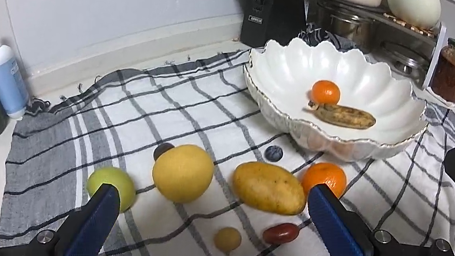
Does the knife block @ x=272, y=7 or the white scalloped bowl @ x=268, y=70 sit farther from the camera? knife block
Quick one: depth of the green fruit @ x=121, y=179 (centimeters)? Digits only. 21.4
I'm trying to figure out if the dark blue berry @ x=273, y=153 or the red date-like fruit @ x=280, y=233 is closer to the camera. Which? red date-like fruit
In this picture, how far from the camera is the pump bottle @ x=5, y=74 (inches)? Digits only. 11.7
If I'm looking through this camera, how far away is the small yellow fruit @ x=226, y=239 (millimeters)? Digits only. 191
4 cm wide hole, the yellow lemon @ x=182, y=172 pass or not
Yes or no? no
